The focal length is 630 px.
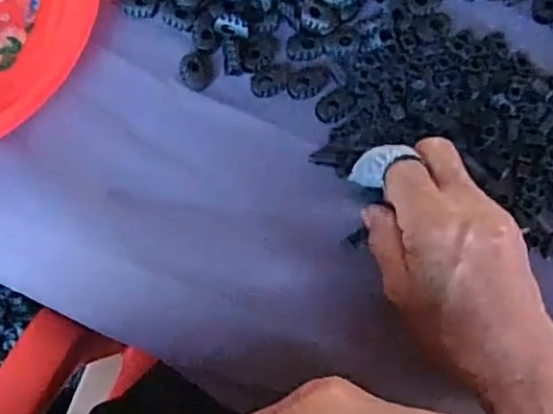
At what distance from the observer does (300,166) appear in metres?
0.369

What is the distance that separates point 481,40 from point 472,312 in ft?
0.589

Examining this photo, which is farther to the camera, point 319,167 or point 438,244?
point 319,167

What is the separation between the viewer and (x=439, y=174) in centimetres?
32.3

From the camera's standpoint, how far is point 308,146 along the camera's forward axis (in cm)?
37.1

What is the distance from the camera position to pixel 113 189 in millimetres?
354

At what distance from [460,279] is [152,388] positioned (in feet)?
0.843

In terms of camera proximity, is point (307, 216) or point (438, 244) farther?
point (307, 216)

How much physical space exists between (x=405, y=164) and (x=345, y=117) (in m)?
0.068

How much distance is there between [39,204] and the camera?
0.349 m

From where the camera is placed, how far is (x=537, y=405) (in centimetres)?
29.1

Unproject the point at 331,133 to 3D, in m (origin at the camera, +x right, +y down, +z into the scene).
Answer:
(0.031, -0.043, 0.373)

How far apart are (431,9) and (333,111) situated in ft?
0.291

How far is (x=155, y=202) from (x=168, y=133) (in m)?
0.041

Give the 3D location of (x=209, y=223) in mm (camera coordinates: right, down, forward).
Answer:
(-39, 9, 363)

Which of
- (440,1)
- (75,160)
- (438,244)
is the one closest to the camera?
(438,244)

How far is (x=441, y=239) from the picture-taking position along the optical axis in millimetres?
296

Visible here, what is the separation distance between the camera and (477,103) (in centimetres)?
37.9

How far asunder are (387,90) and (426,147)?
0.189 feet

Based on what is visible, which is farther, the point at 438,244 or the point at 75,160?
the point at 75,160

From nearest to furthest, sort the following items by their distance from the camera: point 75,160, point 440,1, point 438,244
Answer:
point 438,244 < point 75,160 < point 440,1

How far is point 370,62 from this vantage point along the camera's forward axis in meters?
0.380

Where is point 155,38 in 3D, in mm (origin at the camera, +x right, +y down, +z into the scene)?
(-74, -102, 373)
